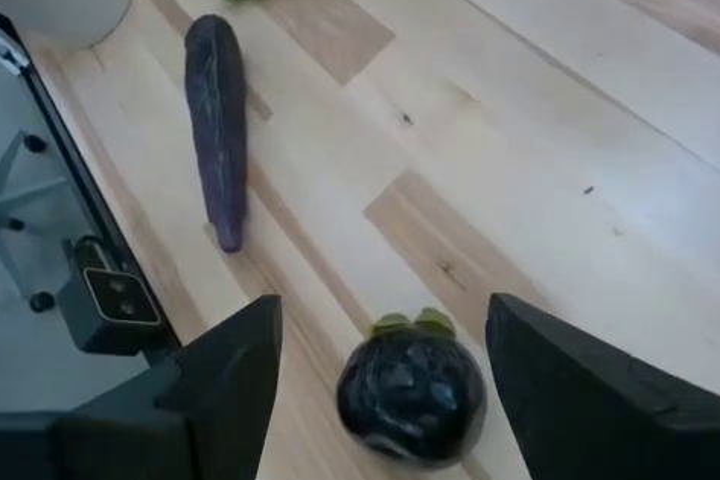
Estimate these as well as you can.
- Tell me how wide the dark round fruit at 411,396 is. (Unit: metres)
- The breadth of the dark round fruit at 411,396 is about 0.062 m.
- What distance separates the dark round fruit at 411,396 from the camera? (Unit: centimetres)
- The dark round fruit at 411,396 appears at a camera distance of 20.1 cm.
